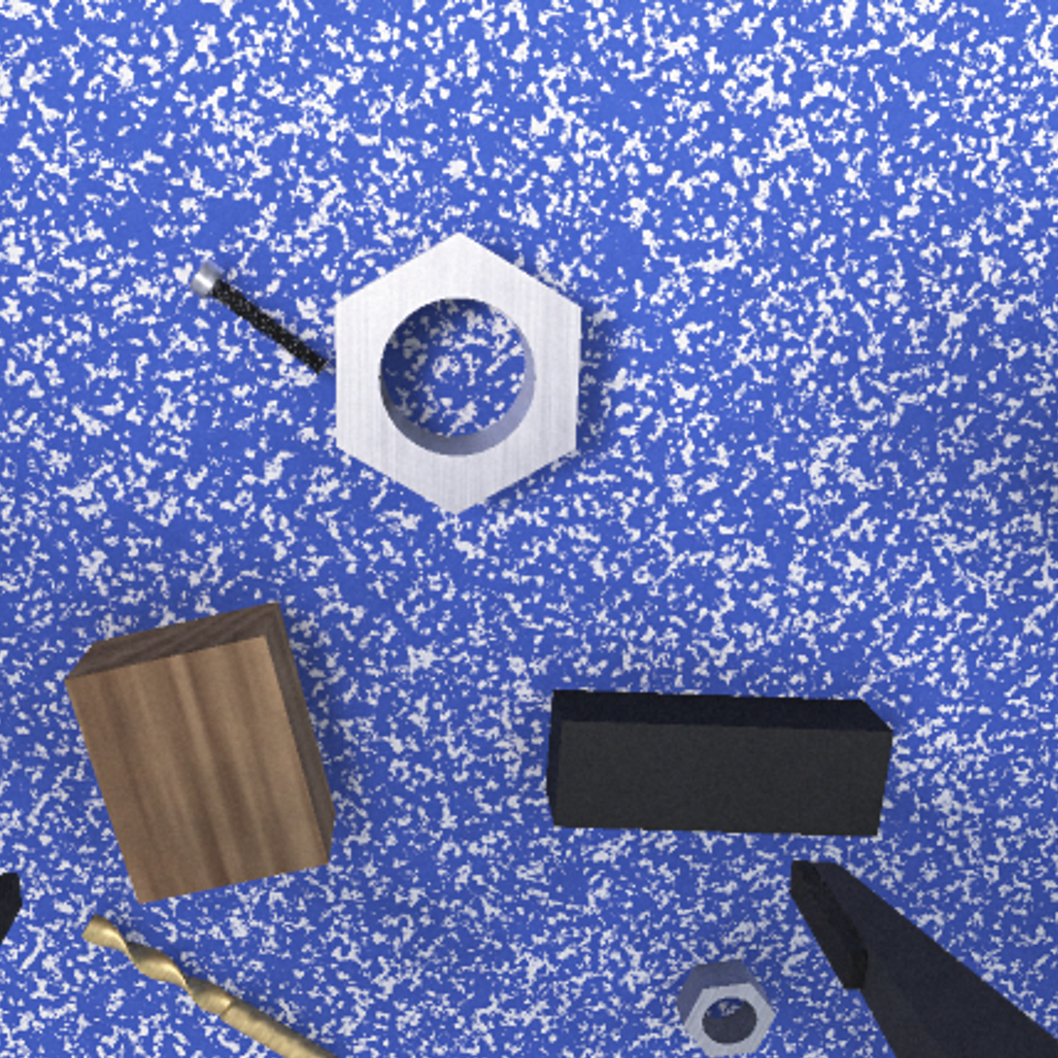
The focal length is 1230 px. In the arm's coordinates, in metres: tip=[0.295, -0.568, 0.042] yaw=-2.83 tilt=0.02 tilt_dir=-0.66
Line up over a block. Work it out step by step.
Block: at (203, 752)
Going straight down, the gripper lands at: (410, 706)
Gap right in the image ~ -0.036 m
Gap up in the image ~ 0.000 m
Image right, in the arm's axes = (cos(yaw), sin(yaw)) = (cos(-2.83), sin(-2.83)) = (-0.952, -0.307)
Image up, in the arm's axes = (-sin(yaw), cos(yaw)) = (0.307, -0.952)
Move = gap right * image right + gap up * image up = -0.036 * (-0.952, -0.307) + 0.000 * (0.307, -0.952) = (0.034, 0.011) m
Goal = tip + move = (0.295, -0.568) + (0.034, 0.011) = (0.329, -0.557) m
Length of the move = sqrt(0.034**2 + 0.011**2) = 0.036 m
Lined up before moving (within 0.02 m)? 0.036 >= 0.02, so no
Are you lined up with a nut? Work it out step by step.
Nut: at (495, 446)
Going straight down, the gripper lands at: (410, 706)
Gap right in the image ~ 0.015 m
Gap up in the image ~ 0.053 m
Image right, in the arm's axes = (cos(yaw), sin(yaw)) = (cos(-2.83), sin(-2.83)) = (-0.952, -0.307)
Image up, in the arm's axes = (-sin(yaw), cos(yaw)) = (0.307, -0.952)
Move = gap right * image right + gap up * image up = 0.015 * (-0.952, -0.307) + 0.053 * (0.307, -0.952) = (0.002, -0.055) m
Goal = tip + move = (0.295, -0.568) + (0.002, -0.055) = (0.297, -0.623) m
Length of the move = sqrt(0.002**2 + (-0.055)**2) = 0.055 m
Lined up (within 0.02 m)? 0.055 >= 0.02, so no
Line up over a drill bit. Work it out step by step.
Drill bit: at (218, 1002)
Going straight down, the gripper lands at: (410, 706)
Gap right in the image ~ -0.039 m
Gap up in the image ~ -0.061 m
Image right, in the arm's axes = (cos(yaw), sin(yaw)) = (cos(-2.83), sin(-2.83)) = (-0.952, -0.307)
Image up, in the arm's axes = (-sin(yaw), cos(yaw)) = (0.307, -0.952)
Move = gap right * image right + gap up * image up = -0.039 * (-0.952, -0.307) + (-0.061) * (0.307, -0.952) = (0.018, 0.070) m
Goal = tip + move = (0.295, -0.568) + (0.018, 0.070) = (0.313, -0.498) m
Length of the move = sqrt(0.018**2 + 0.070**2) = 0.072 m
Lined up before moving (within 0.02 m)? 0.072 >= 0.02, so no
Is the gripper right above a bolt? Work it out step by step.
Bolt: at (253, 315)
Going straight down, the gripper lands at: (410, 706)
Gap right in the image ~ -0.026 m
Gap up in the image ~ 0.072 m
Image right, in the arm's axes = (cos(yaw), sin(yaw)) = (cos(-2.83), sin(-2.83)) = (-0.952, -0.307)
Image up, in the arm's axes = (-sin(yaw), cos(yaw)) = (0.307, -0.952)
Move = gap right * image right + gap up * image up = -0.026 * (-0.952, -0.307) + 0.072 * (0.307, -0.952) = (0.047, -0.061) m
Goal = tip + move = (0.295, -0.568) + (0.047, -0.061) = (0.342, -0.629) m
Length of the move = sqrt(0.047**2 + (-0.061)**2) = 0.077 m
Lined up (within 0.02 m)? 0.077 >= 0.02, so no
